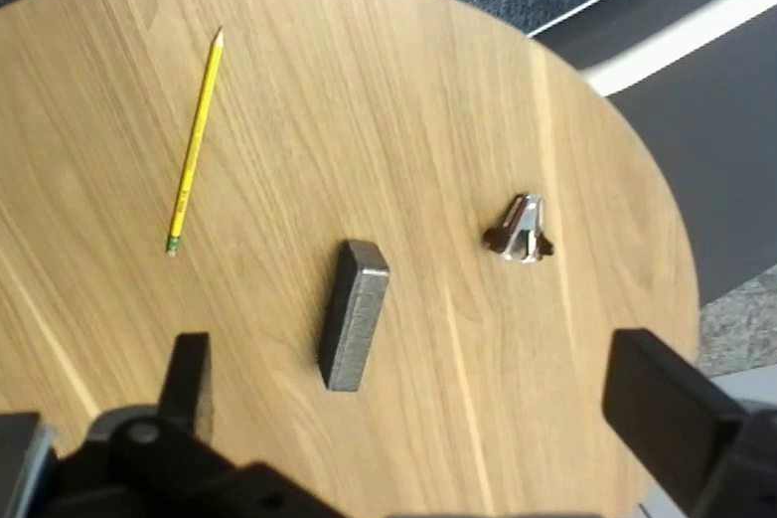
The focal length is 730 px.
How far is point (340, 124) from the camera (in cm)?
57.8
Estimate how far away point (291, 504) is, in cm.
9.0
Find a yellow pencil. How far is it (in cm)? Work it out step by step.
Location: (218, 44)
Opposite edges: (169, 255), (220, 30)
Apparent span = √((220 − 169)² + (255 − 30)²) = 231 px
True span ≈ 18.5 cm
Depth = focal length × true span ÷ apparent span = 730 × 18.5 ÷ 231 = 58.5 cm
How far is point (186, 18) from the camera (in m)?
0.524
